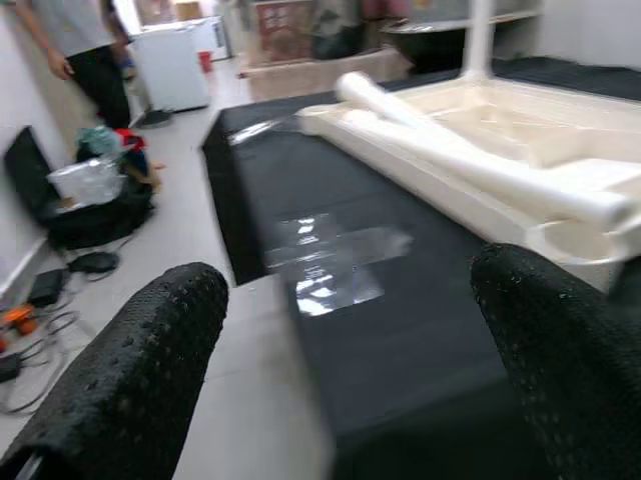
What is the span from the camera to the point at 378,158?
1.626 ft

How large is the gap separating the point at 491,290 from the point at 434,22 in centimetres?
115.0

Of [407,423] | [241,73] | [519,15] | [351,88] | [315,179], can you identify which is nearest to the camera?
[407,423]

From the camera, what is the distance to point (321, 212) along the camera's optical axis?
17.03 inches

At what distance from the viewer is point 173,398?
0.071m

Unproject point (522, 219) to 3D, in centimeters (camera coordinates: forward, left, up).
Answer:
(31.9, -15.6, 1.4)

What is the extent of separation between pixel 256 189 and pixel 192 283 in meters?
0.425

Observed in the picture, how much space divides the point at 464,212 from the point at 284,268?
17.0 centimetres

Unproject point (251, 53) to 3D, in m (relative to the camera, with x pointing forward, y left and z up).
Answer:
(1.290, 0.224, 0.583)

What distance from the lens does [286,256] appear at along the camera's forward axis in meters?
0.371

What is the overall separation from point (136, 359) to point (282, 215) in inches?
14.85

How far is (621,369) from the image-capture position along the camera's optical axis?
0.058m

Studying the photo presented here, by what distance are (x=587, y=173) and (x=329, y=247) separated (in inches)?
11.03

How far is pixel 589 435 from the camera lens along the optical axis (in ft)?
0.209

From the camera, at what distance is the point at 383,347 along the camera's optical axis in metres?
0.265

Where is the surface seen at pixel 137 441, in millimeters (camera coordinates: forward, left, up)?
(61, 28, -31)

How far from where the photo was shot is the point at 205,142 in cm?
89.3

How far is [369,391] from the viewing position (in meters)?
0.237

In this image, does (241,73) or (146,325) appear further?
(241,73)

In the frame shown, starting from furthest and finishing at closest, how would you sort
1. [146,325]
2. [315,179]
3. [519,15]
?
[519,15]
[315,179]
[146,325]

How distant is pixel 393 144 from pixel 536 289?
421 millimetres

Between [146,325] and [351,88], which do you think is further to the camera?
[351,88]

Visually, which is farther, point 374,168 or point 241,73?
point 241,73
